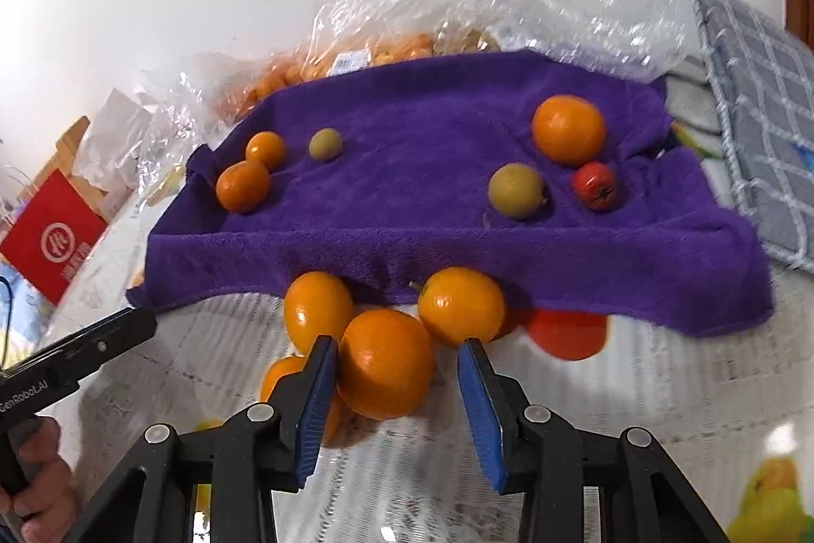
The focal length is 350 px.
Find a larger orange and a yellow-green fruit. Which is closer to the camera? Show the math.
Larger orange: pixel (385, 348), depth ≈ 11.2 cm
Yellow-green fruit: pixel (515, 188), depth ≈ 15.6 cm
Comparison: 11.2 < 15.6
Closer: larger orange
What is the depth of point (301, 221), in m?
0.216
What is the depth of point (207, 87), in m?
0.346
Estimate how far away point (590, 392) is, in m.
0.112
